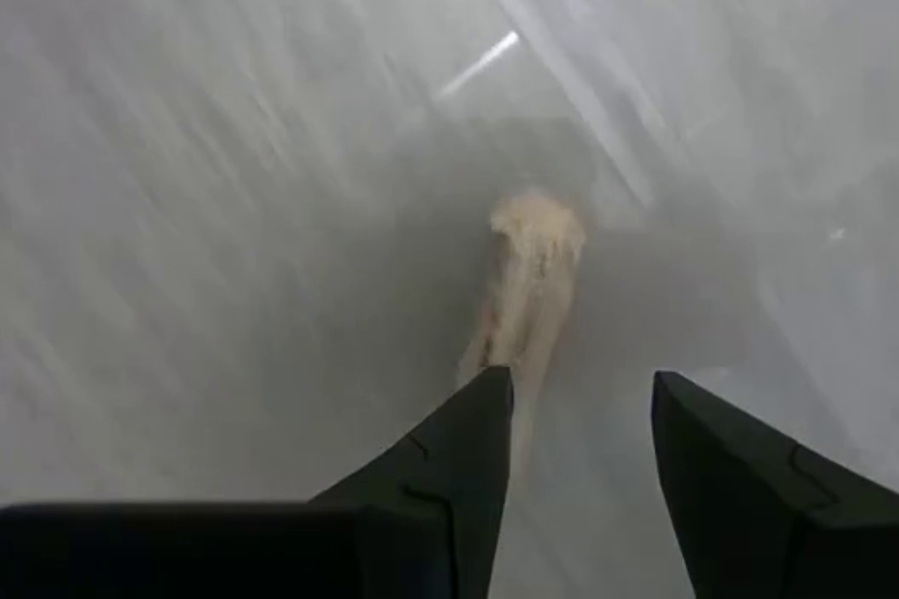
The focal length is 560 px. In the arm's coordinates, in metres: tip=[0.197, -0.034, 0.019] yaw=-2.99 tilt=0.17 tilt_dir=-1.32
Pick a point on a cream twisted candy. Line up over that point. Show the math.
Cream twisted candy: at (531, 284)
Going straight down, the gripper lands at: (580, 350)
Error right in the image: about -0.011 m
Error up in the image: about 0.018 m
Image right, in the arm's axes = (cos(yaw), sin(yaw)) = (cos(-2.99), sin(-2.99)) = (-0.989, -0.151)
Image up, in the arm's axes = (-sin(yaw), cos(yaw)) = (0.151, -0.989)
Move = error right * image right + error up * image up = -0.011 * (-0.989, -0.151) + 0.018 * (0.151, -0.989) = (0.014, -0.016) m
Target = tip + move = (0.197, -0.034) + (0.014, -0.016) = (0.211, -0.050) m
Length of the move = sqrt(0.014^2 + (-0.016)^2) = 0.021 m
Lined up before moving (within 0.02 m)? 0.021 >= 0.02, so no
